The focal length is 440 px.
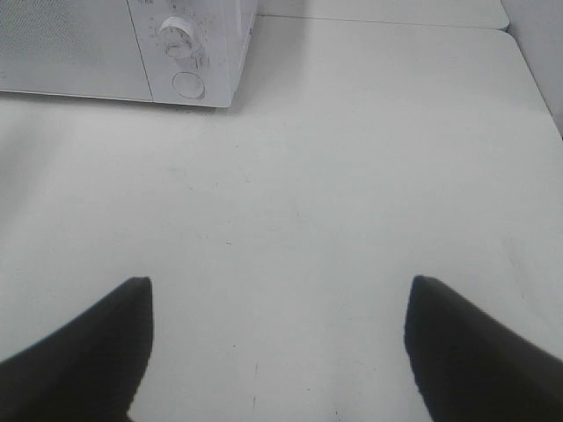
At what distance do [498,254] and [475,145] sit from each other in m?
0.151

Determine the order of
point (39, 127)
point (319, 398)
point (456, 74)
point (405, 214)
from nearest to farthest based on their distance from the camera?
point (319, 398) < point (405, 214) < point (39, 127) < point (456, 74)

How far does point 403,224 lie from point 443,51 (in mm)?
330

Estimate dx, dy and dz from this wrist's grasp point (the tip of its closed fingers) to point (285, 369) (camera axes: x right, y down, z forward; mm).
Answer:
(3, 107, 228)

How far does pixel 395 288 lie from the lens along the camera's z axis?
395 millimetres

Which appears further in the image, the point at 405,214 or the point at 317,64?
the point at 317,64

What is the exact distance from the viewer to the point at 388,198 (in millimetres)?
462

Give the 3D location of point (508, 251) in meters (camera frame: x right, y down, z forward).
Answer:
(0.217, 0.055, 0.423)

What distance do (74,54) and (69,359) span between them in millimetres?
483

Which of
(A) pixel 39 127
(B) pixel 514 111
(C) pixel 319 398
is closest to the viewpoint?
(C) pixel 319 398

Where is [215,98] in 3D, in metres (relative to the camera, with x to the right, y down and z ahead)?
(-0.076, -0.112, 0.510)

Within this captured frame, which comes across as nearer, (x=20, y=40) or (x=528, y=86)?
(x=20, y=40)

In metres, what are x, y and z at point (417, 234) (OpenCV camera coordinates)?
(0.134, 0.039, 0.434)

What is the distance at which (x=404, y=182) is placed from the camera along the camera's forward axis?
0.477 meters

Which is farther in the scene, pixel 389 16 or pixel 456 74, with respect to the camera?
pixel 389 16

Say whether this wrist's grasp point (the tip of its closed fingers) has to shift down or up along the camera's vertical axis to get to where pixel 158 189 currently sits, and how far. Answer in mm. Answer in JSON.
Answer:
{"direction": "up", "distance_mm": 37}

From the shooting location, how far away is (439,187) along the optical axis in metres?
0.474

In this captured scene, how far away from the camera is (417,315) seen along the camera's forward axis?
11.3 cm

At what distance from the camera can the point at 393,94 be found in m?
0.573

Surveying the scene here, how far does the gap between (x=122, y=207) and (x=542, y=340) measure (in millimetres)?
400

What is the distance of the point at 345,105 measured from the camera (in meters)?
0.556

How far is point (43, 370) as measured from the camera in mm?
73

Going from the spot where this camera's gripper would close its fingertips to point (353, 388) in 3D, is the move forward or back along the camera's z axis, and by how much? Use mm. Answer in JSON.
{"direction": "forward", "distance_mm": 220}

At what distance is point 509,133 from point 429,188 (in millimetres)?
147

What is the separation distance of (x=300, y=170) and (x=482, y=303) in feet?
0.718

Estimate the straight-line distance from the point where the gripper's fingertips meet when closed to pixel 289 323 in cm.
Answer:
26.3

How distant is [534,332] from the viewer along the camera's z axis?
373mm
